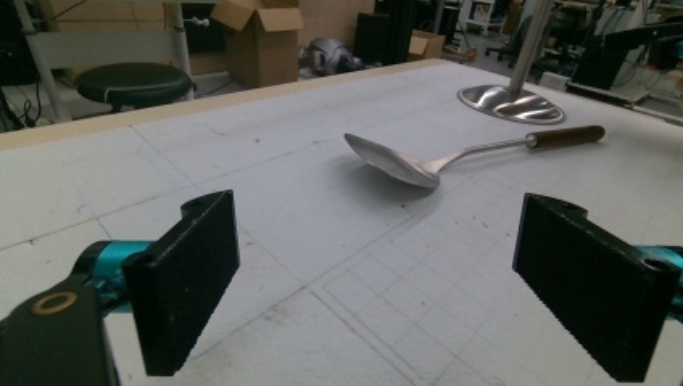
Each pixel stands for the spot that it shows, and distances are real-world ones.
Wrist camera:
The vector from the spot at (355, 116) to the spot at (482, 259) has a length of 23.7cm.
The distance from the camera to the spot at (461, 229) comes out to 24.5cm.
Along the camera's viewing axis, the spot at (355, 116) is 40.4cm out.
